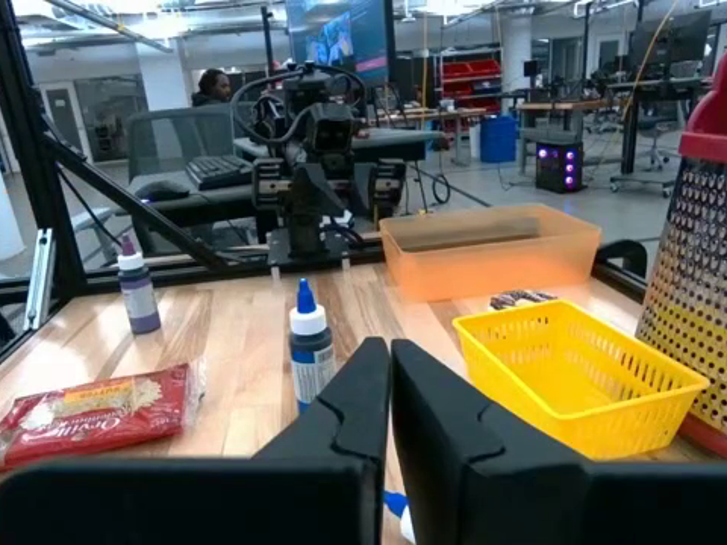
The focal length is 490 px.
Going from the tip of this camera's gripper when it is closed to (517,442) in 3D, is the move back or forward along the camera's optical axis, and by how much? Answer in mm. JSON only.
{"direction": "back", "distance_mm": 47}

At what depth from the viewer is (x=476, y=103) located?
4.923 meters

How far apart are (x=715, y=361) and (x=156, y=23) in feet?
15.009

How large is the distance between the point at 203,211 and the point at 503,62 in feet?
15.053

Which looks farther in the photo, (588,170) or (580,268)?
(588,170)

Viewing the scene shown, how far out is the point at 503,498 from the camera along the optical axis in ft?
0.163

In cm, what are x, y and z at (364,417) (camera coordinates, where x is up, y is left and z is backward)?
(-2.0, 0.0, -6.9)

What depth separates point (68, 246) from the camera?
70.6 cm

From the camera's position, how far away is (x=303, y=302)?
0.374 metres

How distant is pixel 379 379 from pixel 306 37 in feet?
4.576

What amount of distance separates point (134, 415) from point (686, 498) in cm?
43.6

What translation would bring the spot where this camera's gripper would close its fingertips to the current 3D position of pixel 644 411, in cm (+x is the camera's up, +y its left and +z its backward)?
(-6.7, -16.8, -19.9)

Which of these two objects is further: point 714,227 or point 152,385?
point 152,385

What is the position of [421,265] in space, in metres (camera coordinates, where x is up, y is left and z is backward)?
(0.008, -0.070, -0.606)

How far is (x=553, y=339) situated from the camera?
0.447 m

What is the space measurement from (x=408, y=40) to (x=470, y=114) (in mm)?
925

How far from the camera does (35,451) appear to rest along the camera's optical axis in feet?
1.191

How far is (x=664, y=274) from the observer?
1.235 feet

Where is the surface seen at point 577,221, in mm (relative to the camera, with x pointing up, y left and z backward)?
(69, -290, -678)

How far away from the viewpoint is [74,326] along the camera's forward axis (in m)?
0.622

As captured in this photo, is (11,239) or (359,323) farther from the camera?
(11,239)

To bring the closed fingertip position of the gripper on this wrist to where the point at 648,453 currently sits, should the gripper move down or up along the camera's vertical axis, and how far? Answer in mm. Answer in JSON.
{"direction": "down", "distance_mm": 105}

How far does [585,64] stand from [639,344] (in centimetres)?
510.2

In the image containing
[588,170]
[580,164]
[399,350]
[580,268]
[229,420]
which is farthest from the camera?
[588,170]

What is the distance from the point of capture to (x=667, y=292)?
1.223 ft

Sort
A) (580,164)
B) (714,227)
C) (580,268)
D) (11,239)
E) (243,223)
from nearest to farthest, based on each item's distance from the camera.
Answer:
(714,227) < (580,268) < (243,223) < (11,239) < (580,164)

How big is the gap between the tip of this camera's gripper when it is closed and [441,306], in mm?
505
